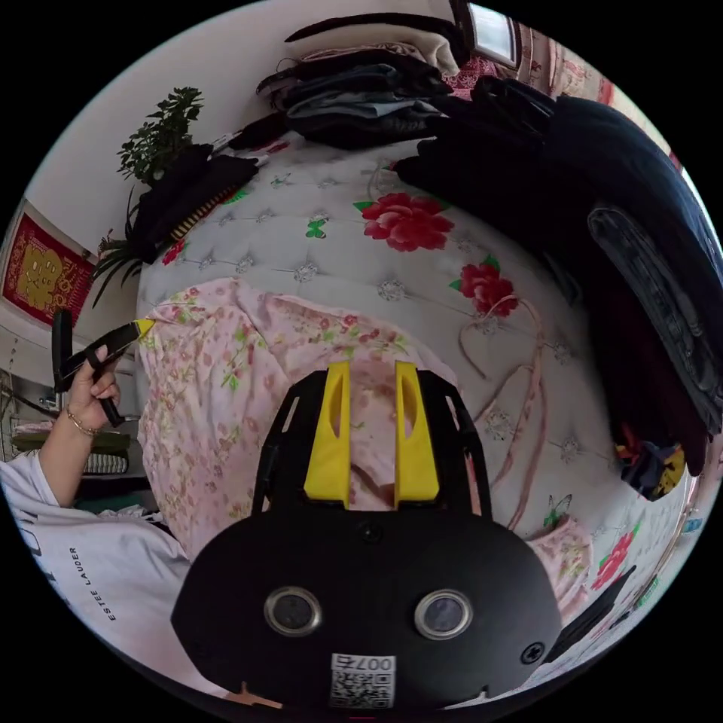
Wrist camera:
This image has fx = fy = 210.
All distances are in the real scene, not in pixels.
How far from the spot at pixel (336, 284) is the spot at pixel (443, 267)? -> 6.2 inches
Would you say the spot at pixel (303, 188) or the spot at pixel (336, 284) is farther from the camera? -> the spot at pixel (303, 188)
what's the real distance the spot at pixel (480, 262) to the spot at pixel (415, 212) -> 5.7 inches
